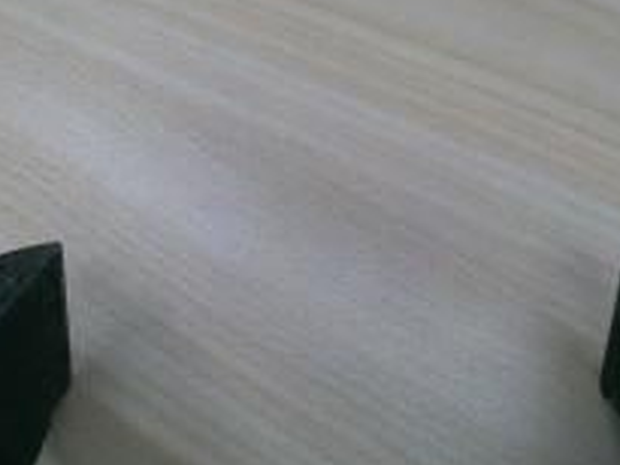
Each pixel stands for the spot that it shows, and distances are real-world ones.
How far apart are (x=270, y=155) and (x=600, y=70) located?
70 millimetres

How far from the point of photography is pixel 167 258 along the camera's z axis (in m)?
0.112

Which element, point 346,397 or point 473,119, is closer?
point 346,397

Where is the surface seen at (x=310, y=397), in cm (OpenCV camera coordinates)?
(0.0, 2.6, 10.2)

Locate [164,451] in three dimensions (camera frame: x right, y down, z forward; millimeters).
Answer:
(-22, 33, 97)

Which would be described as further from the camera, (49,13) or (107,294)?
(49,13)

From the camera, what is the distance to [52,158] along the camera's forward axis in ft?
0.395

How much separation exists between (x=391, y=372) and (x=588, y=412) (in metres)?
0.030

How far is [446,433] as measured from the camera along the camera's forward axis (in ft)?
0.330

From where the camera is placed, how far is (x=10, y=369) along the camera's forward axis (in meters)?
0.067

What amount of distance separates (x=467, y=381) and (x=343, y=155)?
46mm

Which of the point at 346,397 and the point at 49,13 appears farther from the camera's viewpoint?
the point at 49,13

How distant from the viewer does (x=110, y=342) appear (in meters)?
0.105

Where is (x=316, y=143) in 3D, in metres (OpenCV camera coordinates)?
(0.001, -0.017, 0.125)

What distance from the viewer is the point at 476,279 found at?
0.113m

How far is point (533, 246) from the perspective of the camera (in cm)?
11.7

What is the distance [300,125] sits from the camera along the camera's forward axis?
12.7 centimetres

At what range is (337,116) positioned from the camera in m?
0.128

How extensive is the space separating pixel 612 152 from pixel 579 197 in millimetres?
13

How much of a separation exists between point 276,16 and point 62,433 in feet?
0.305

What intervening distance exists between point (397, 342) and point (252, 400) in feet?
0.082
